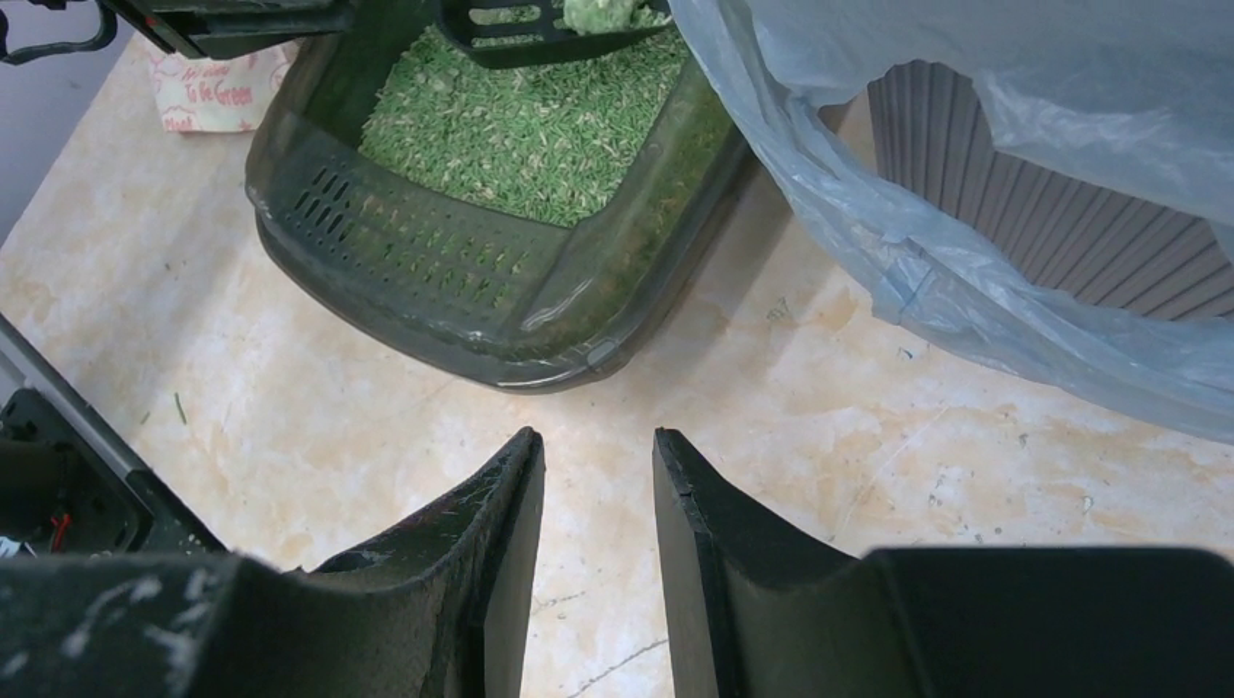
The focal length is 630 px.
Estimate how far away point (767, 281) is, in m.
0.296
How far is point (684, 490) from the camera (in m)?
0.102
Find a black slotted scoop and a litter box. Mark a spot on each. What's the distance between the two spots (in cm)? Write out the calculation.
Black slotted scoop: at (511, 35), depth ≈ 29.6 cm
Litter box: at (520, 301), depth ≈ 25.0 cm
Difference across the image ≈ 13.0 cm
Depth difference = 29.6 − 25.0 = 4.6 cm
Total distance = √(difference across the image² + depth difference²) = √(13.0² + 4.6²) = 13.8 cm
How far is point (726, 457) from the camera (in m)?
0.283
